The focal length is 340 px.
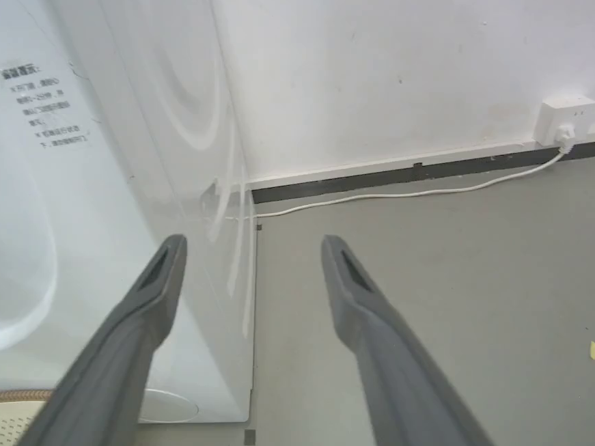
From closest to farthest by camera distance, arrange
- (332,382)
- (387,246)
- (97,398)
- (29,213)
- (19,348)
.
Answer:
(97,398), (29,213), (19,348), (332,382), (387,246)

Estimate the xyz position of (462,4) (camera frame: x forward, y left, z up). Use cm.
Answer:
(63.4, -29.1, 39.0)

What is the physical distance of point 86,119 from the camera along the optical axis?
0.171 meters

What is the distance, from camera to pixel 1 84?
15.4cm

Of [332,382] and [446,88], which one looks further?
[446,88]

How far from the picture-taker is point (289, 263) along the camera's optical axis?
2.330 ft

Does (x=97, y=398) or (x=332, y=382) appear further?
(x=332, y=382)

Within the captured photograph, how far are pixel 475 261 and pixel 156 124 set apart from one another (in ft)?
2.023

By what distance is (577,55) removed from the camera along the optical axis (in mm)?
716

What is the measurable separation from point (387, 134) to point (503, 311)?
41.4 centimetres

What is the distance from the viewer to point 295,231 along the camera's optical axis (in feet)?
2.570

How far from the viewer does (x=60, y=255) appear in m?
0.231

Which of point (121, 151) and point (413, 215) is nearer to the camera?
point (121, 151)

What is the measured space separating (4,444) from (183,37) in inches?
24.17

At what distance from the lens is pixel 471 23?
0.655 metres

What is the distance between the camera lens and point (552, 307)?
0.578 m

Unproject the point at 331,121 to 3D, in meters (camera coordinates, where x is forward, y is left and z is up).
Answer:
(0.748, -0.071, 0.221)

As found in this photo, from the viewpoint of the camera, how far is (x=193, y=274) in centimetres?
28.9

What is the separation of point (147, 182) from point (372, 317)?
0.188 meters

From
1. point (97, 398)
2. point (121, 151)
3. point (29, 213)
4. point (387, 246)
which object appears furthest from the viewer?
point (387, 246)

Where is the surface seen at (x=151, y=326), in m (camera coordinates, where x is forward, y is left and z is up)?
(0.078, 0.036, -0.026)

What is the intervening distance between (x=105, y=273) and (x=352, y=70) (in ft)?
2.016

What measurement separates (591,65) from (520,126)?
159 millimetres
